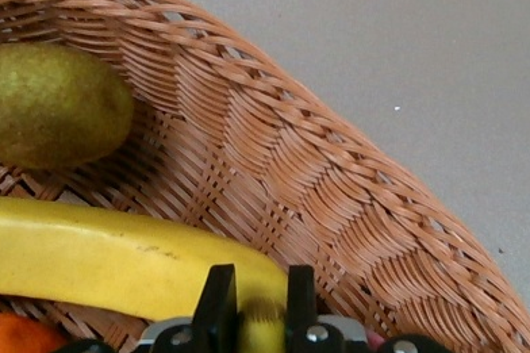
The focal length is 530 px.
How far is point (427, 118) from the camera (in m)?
0.257
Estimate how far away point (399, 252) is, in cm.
20.5
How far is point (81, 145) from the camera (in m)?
0.204
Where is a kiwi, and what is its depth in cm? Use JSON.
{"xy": [38, 106], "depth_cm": 19.2}
